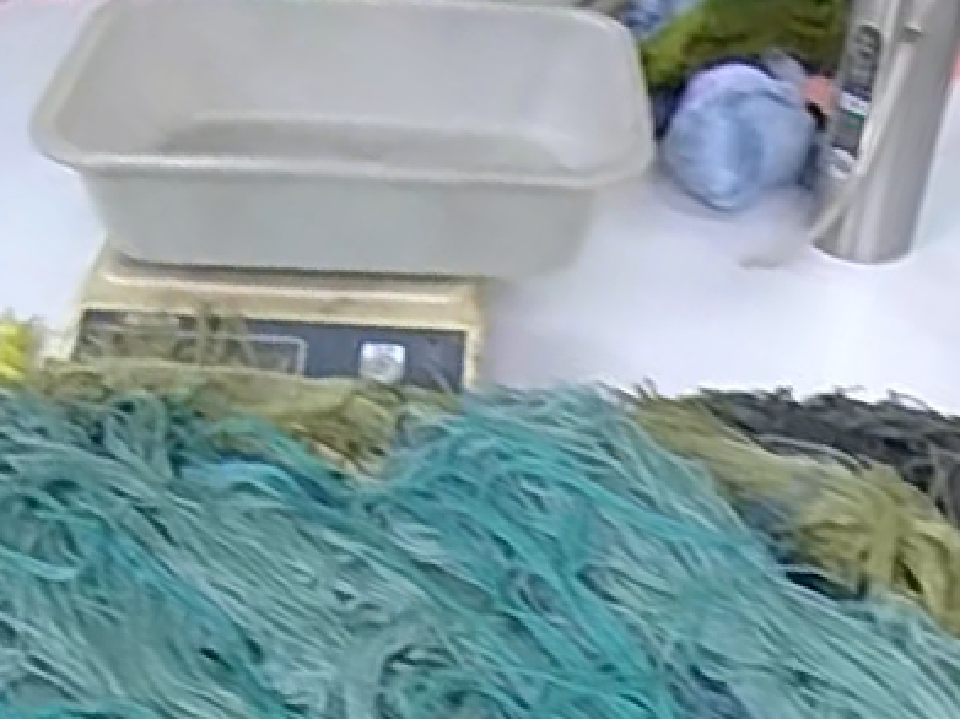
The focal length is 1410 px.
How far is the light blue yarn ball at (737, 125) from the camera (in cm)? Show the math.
Edge pixels: (661, 134), (817, 134)
Actual span: about 9.8 cm
Span in pixels = 817 - 661 = 156 px
Distance from the camera = focal length * actual span / span in pixels = 1410 * 9.8 / 156 = 88.6 cm
